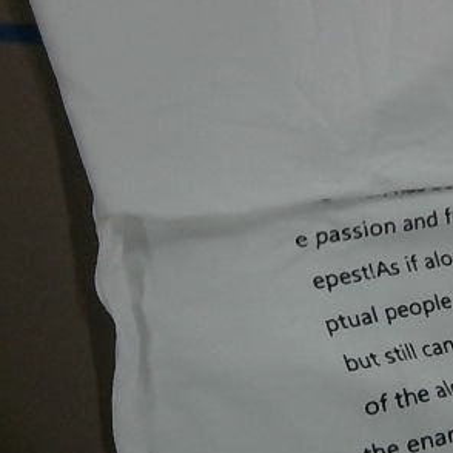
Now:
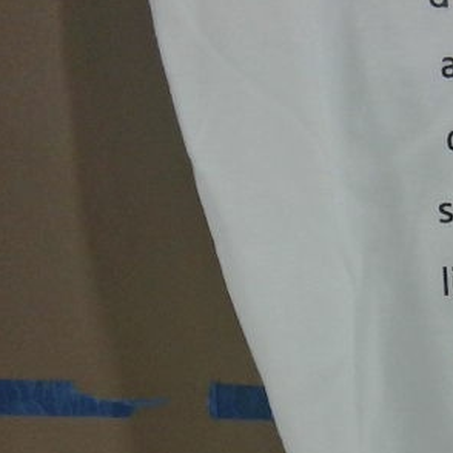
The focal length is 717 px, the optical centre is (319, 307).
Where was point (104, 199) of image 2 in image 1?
out of view
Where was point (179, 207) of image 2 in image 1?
out of view
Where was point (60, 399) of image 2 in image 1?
out of view
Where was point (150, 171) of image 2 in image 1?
out of view
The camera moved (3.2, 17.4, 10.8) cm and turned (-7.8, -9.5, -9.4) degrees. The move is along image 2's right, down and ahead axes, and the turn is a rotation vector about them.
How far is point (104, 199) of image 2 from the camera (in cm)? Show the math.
Match in image 1: out of view, so can't triangulate
Estimated depth ≈ 20.1 cm
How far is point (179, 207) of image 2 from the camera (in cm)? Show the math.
Match in image 1: out of view, so can't triangulate
Estimated depth ≈ 20.5 cm
